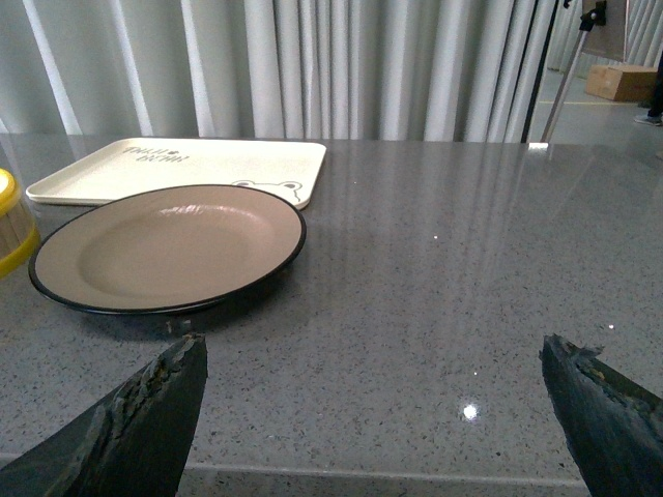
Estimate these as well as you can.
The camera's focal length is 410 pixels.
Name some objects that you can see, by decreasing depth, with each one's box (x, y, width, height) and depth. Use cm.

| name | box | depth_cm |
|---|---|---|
| white curtain | [0, 0, 554, 142] | 74.1 |
| white rectangular tray | [26, 138, 300, 71] | 64.3 |
| yellow cylindrical container | [0, 169, 39, 110] | 40.7 |
| brown plate | [29, 185, 277, 129] | 39.4 |

